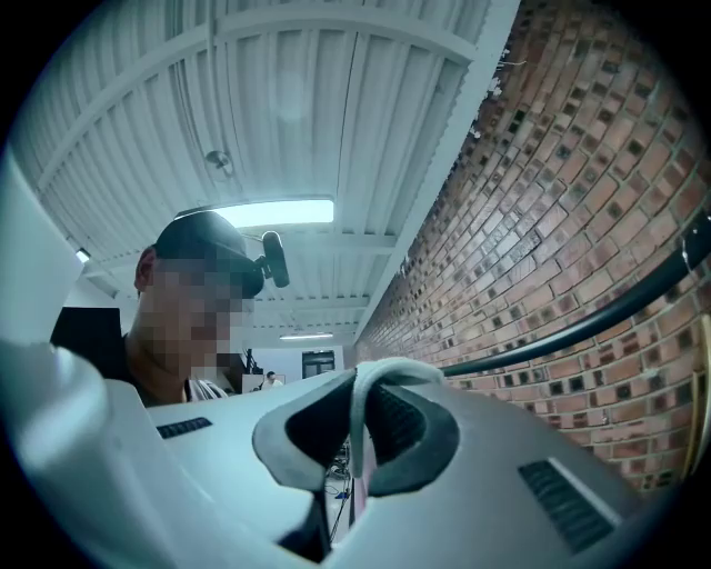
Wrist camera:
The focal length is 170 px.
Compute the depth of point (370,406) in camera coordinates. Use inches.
3.5 inches
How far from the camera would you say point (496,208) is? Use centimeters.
55.4 centimeters
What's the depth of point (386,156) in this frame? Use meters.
1.090 meters
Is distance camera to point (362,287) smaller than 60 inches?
no
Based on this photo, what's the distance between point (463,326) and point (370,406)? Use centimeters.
89.0 centimeters
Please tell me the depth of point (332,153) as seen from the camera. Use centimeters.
103.5 centimeters
